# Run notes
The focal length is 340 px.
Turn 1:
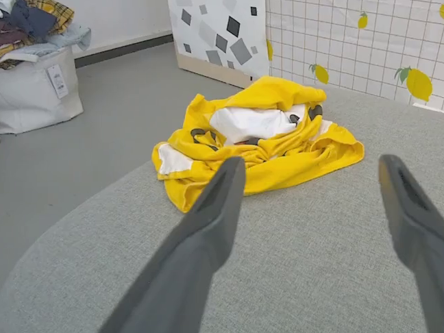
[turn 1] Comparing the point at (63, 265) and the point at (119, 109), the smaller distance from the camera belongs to the point at (63, 265).
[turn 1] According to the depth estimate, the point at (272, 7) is one hundred eight centimetres from the camera.
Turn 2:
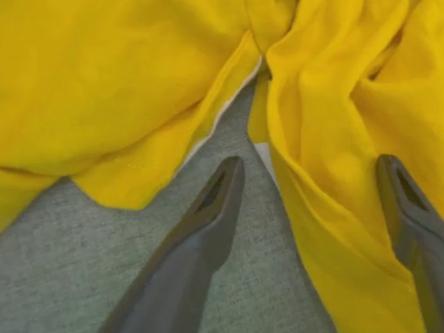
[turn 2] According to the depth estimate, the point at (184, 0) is eleven centimetres from the camera.
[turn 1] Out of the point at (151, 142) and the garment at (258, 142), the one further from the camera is the point at (151, 142).
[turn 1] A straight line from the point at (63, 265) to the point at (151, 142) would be eighty-five centimetres long.
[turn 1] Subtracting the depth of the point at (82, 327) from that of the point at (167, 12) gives one hundred fifty-six centimetres.
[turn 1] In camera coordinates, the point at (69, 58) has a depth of one hundred twenty-three centimetres.
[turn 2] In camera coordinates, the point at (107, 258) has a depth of eleven centimetres.
